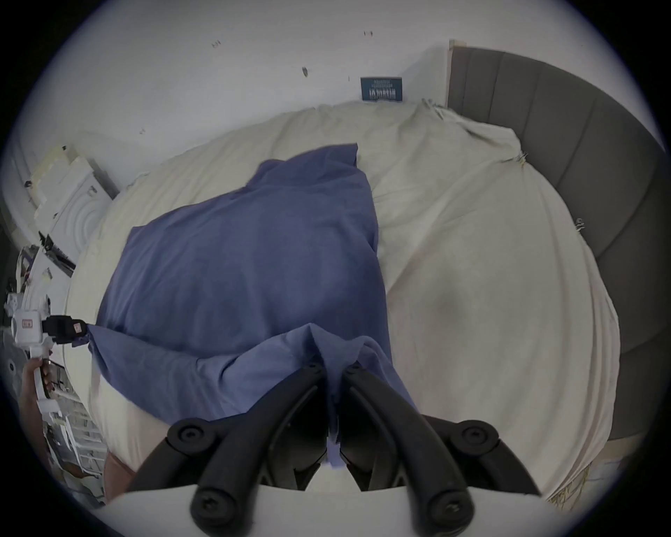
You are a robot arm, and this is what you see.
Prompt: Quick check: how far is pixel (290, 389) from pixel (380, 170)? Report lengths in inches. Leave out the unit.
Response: 12.8

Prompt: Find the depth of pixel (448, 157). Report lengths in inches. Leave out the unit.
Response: 11.6

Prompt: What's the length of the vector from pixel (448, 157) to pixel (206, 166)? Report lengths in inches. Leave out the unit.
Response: 24.5

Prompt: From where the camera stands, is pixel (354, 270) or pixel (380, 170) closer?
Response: pixel (354, 270)

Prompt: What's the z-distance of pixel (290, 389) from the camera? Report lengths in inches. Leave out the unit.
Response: 2.8

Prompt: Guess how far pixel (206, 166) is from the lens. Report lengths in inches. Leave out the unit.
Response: 17.9

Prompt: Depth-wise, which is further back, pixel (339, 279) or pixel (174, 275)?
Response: pixel (174, 275)

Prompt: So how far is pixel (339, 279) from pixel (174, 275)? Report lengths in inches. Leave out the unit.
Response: 10.0

